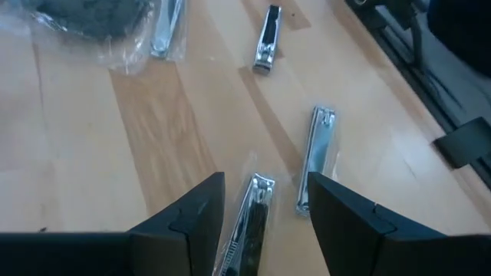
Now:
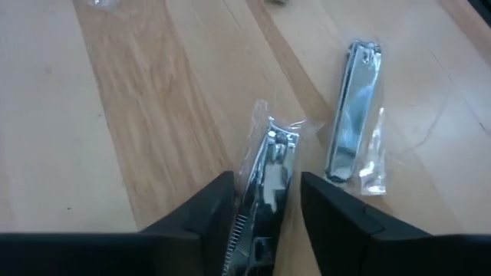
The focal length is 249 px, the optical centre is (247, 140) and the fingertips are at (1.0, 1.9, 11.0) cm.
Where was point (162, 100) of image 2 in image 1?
[176, 147]
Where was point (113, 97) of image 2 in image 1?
[139, 144]
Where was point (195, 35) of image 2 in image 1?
[200, 97]
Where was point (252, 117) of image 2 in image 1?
[244, 165]
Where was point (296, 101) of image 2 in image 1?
[276, 151]
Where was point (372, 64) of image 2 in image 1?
[328, 123]
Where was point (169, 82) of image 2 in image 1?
[181, 133]
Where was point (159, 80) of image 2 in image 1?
[173, 131]
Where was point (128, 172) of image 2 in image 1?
[150, 201]
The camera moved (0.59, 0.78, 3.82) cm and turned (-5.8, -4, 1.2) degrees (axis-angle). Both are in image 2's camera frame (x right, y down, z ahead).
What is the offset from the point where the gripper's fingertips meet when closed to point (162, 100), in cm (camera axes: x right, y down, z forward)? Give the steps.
Match in image 1: (176, 147)
Lens distortion: small
Corrected for the turn = (176, 147) rotated by (5.8, 4, -1.2) degrees = (194, 123)
Parallax in x = 194 - 162 = 32 px
Pixels from centre = 194 - 247 = -53 px
Depth = (focal length · move right - pixels from centre · move ahead) / parallax = (249 · 0.59 - (-53) · 3.82) / 32 = (146.91 - (-202.46)) / 32 = 349.37 / 32 = 10.9 cm
Right of the camera = (x - centre x) · depth / focal length = (162 - 247) · 10.9 / 249 = -3.7 cm
Down from the camera = (y - centre y) · depth / focal length = (100 - 140) · 10.9 / 249 = -1.8 cm
Offset = (right, down, depth) - fingertips = (-3.7, -1.8, 10.9) - (1.0, 1.9, 11.0) = (-4.7, -3.7, -0.1) cm
Between the fingers? no
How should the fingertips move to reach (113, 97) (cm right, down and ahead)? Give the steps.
Match in image 1: (139, 144)
Lens distortion: small
Corrected for the turn = (139, 144) rotated by (5.8, 4, -1.2) degrees = (159, 121)
Parallax in x = 159 - 113 = 46 px
Pixels from centre = 159 - 247 = -88 px
Depth = (focal length · move right - pixels from centre · move ahead) / parallax = (249 · 0.59 - (-88) · 3.82) / 46 = (146.91 - (-336.16)) / 46 = 483.07 / 46 = 10.5 cm
Right of the camera = (x - centre x) · depth / focal length = (113 - 247) · 10.5 / 249 = -5.7 cm
Down from the camera = (y - centre y) · depth / focal length = (97 - 140) · 10.5 / 249 = -1.8 cm
Offset = (right, down, depth) - fingertips = (-5.7, -1.8, 10.5) - (1.0, 1.9, 11.0) = (-6.7, -3.7, -0.5) cm
Between the fingers? no
